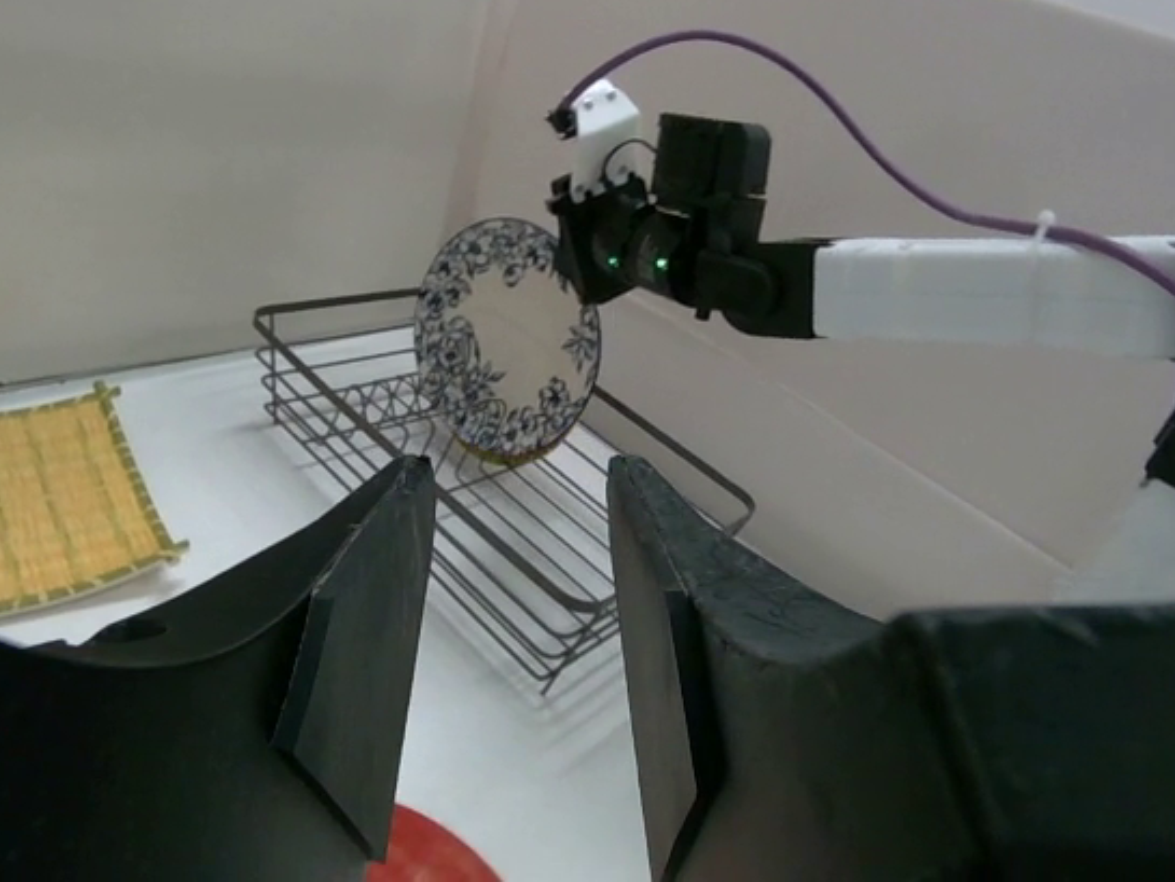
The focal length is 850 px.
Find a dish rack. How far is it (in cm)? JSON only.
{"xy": [535, 617], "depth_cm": 65.0}
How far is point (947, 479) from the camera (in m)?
0.775
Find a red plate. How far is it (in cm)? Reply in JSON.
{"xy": [425, 850], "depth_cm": 45.3}
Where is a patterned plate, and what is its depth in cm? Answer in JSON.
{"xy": [507, 343], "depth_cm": 78.0}
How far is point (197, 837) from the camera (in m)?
0.060
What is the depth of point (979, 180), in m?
0.698
